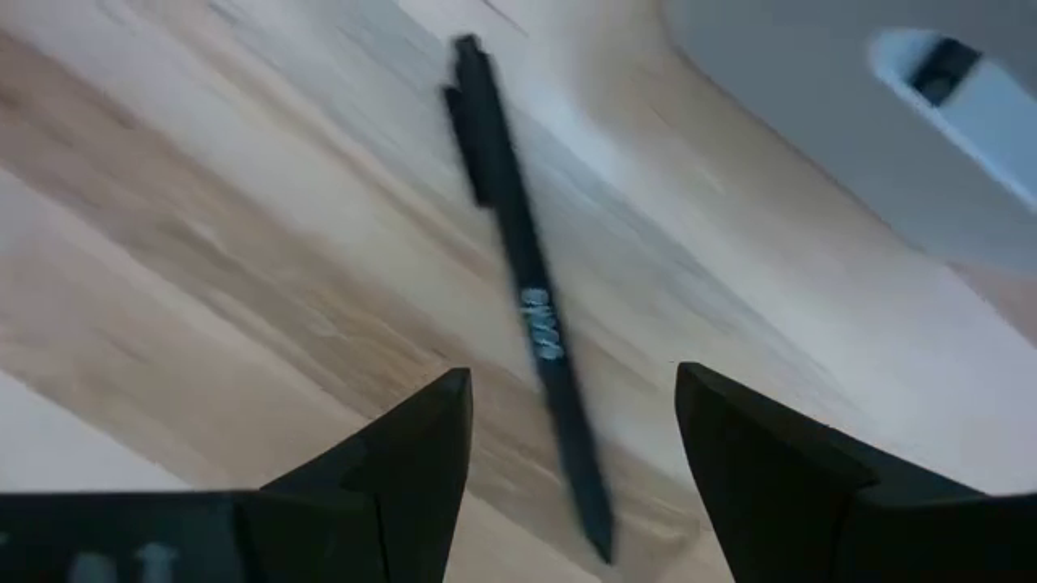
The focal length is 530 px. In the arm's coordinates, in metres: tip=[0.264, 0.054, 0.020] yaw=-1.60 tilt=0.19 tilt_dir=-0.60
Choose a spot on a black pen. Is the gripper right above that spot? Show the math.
Black pen: at (527, 308)
Going straight down, the gripper lands at: (553, 352)
Error right in the picture: about -0.006 m
Error up in the picture: about 0.012 m
Picture right, in the arm's axes = (cos(yaw), sin(yaw)) = (cos(-1.60), sin(-1.60)) = (-0.029, -1.000)
Picture up, in the arm's axes = (-sin(yaw), cos(yaw)) = (1.000, -0.029)
Move = error right * picture right + error up * picture up = -0.006 * (-0.029, -1.000) + 0.012 * (1.000, -0.029) = (0.012, 0.006) m
Goal = tip + move = (0.264, 0.054) + (0.012, 0.006) = (0.276, 0.060) m
Length of the move = sqrt(0.012^2 + 0.006^2) = 0.013 m
Lined up (within 0.02 m)? 0.013 < 0.02, so yes
